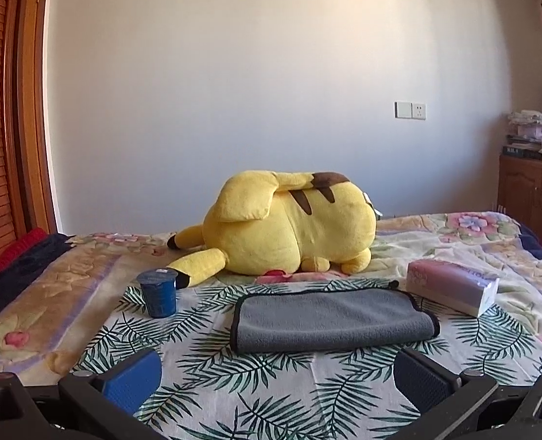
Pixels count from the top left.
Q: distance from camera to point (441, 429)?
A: 6.1 centimeters
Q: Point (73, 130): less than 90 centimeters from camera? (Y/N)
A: N
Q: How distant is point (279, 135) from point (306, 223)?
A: 104.7 centimeters
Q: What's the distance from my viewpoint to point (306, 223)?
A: 76.7 centimeters
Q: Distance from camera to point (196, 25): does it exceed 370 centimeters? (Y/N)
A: N
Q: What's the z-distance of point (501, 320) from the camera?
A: 48.7 centimeters
